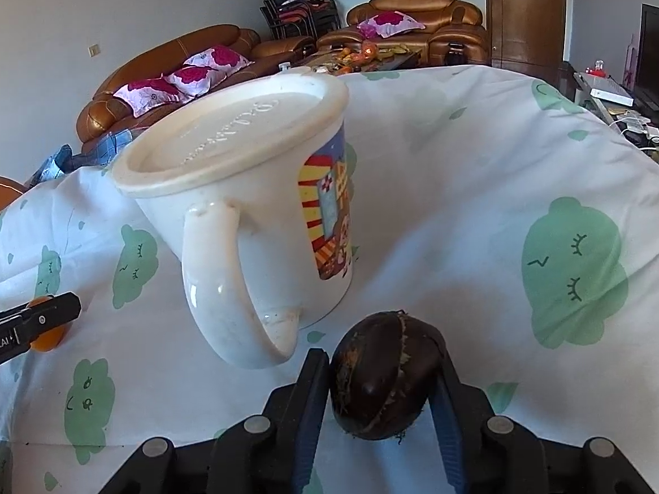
Q: Edge to edge, how wide is the dark brown fruit?
A: 1.3 in
Q: Can you tell how far the dark brown fruit is from the camera?
A: 3.8 in
Q: what depth is the white mug at
A: 3.6 in
